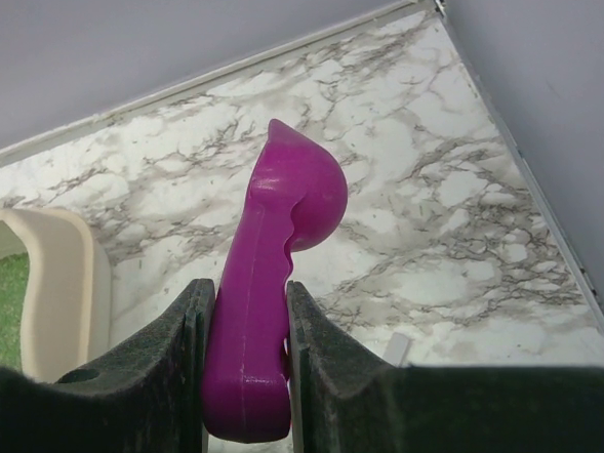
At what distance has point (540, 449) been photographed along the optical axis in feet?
0.102

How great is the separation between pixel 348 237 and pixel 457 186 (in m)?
0.145

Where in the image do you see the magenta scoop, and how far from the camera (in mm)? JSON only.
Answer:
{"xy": [282, 221], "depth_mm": 174}

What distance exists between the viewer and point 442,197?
54.9 centimetres

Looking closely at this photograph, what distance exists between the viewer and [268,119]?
2.064 ft

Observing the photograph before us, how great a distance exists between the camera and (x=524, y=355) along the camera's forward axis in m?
0.478

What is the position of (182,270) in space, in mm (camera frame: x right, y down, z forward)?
(-158, 57, 573)

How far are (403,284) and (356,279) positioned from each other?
5.4 centimetres

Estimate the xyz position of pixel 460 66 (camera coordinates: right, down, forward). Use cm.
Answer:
(20.9, -21.2, 60.7)

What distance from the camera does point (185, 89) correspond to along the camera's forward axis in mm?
672

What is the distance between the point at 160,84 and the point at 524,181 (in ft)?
1.728

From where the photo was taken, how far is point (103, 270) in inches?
20.71

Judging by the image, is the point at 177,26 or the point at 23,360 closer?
the point at 23,360

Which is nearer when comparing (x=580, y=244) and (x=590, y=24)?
(x=590, y=24)

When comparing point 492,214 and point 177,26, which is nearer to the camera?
point 492,214

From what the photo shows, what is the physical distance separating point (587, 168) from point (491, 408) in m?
0.523

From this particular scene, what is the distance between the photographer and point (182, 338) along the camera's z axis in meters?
0.093

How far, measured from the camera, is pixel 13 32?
53.0 cm
